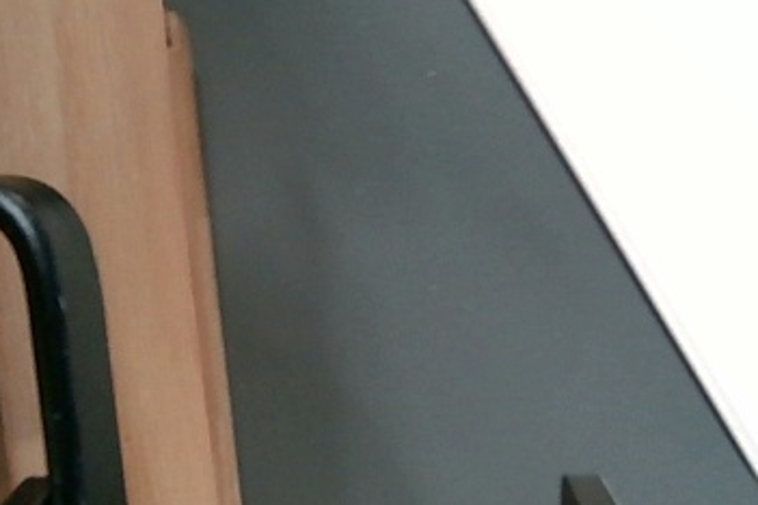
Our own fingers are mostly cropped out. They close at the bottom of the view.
the black handle at x=70, y=402 L/R of the jaws = left
measured depth of the black handle at x=70, y=402 (centimeters) = 13
